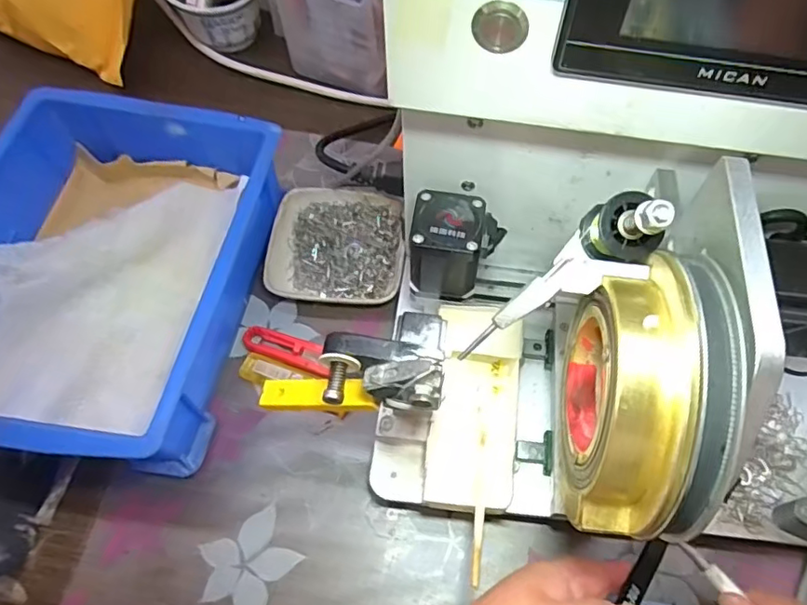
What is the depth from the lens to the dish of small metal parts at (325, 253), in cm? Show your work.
Opposite edges: (266, 248), (404, 248)
Actual size parallel to the image plane ≈ 10.4 cm
Size in pixels = 404 - 266 = 138 px
Focal length ≈ 570 px
Depth = focal length · actual size / size in pixels = 570 · 10.4 / 138 = 43.0 cm
